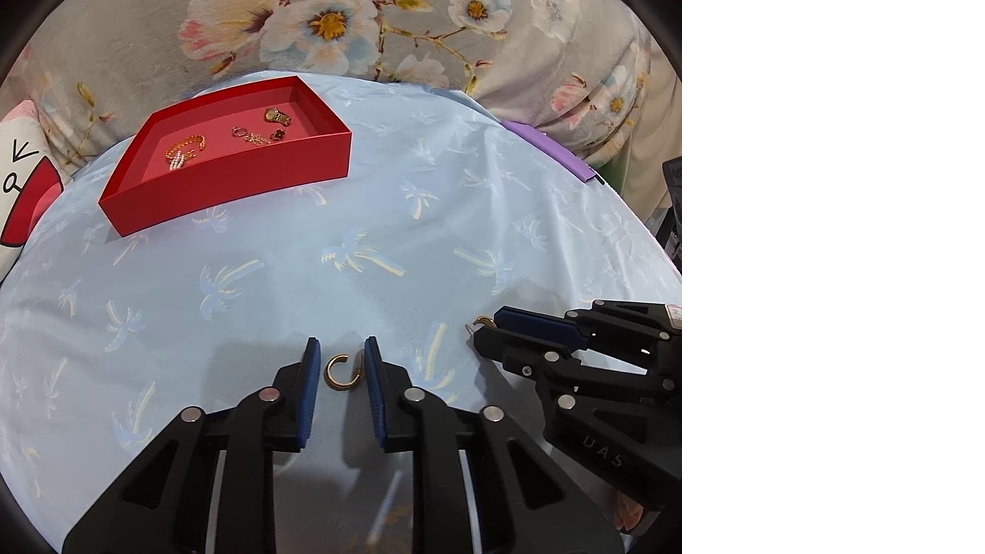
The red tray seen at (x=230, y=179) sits 20 centimetres from the camera.
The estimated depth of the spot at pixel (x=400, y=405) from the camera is 7 centimetres.
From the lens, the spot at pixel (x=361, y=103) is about 35 centimetres away.
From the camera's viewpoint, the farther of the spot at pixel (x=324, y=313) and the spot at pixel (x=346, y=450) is the spot at pixel (x=324, y=313).
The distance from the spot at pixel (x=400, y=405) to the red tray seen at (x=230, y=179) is 21 centimetres.
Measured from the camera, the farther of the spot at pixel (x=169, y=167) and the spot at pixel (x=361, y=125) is the spot at pixel (x=361, y=125).
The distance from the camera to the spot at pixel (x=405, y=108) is 35 centimetres.
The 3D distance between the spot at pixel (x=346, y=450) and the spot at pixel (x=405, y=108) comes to 44 centimetres.
